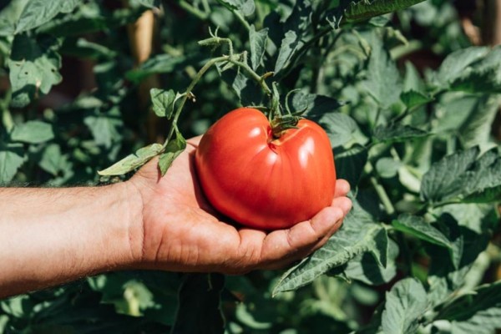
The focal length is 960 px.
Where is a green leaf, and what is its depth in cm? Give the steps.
Location: (339, 250)
Edges: (273, 290), (382, 226)
Size in the image = √((382 − 273)² + (290 − 226)²) = 126 px
True size ≈ 9.2 cm
Distance = focal length × true size / size in the image = 960 × 9.2 / 126 = 70.1 cm
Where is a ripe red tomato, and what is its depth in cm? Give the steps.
Location: (265, 169)
Edges: (195, 154), (334, 186)
Size in the image = √((334 − 195)² + (186 − 154)²) = 143 px
True size ≈ 10.1 cm
Distance = focal length × true size / size in the image = 960 × 10.1 / 143 = 67.8 cm
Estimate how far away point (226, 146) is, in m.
0.678
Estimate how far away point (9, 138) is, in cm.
80.0
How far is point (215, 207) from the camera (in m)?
0.714
